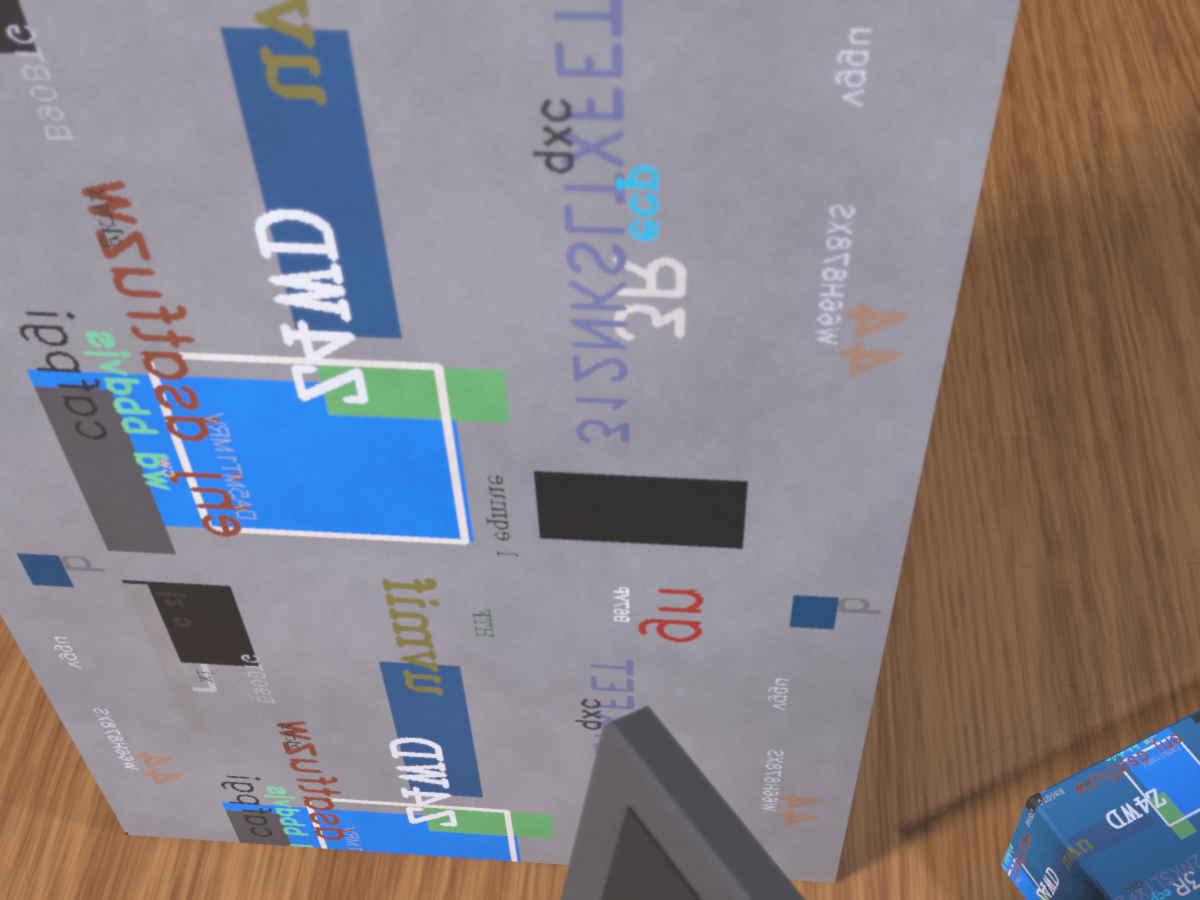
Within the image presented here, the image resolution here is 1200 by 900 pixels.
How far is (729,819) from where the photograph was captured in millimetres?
203

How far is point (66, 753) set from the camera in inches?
17.02

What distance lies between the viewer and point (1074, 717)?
16.98 inches

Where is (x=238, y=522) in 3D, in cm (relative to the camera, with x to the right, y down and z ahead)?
(-7.3, 1.5, 30.0)

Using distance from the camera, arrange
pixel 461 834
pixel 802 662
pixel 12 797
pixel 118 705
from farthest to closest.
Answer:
pixel 12 797 > pixel 461 834 > pixel 118 705 > pixel 802 662

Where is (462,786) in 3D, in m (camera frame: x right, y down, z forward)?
(-0.035, 0.085, 0.376)

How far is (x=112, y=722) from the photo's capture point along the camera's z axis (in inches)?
14.43

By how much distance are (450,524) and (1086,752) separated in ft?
0.734

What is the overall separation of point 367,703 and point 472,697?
0.085ft

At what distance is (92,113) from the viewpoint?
0.225 metres

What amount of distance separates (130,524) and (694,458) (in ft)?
0.388

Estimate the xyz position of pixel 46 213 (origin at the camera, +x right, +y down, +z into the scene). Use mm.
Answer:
(-90, -38, 242)

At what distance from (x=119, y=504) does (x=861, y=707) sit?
165 millimetres

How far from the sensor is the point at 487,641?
32.5 centimetres

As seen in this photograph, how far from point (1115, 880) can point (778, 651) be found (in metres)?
0.111

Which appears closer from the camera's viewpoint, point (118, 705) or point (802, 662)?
point (802, 662)

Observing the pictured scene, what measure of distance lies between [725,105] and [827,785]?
0.653 feet

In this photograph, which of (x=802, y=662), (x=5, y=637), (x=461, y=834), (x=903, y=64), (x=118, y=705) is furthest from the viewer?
(x=5, y=637)

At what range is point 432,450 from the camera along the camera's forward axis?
0.912 ft

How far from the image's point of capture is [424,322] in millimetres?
253

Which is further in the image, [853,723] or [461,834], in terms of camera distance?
[461,834]

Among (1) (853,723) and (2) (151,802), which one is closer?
(1) (853,723)

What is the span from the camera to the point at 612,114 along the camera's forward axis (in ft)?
0.713
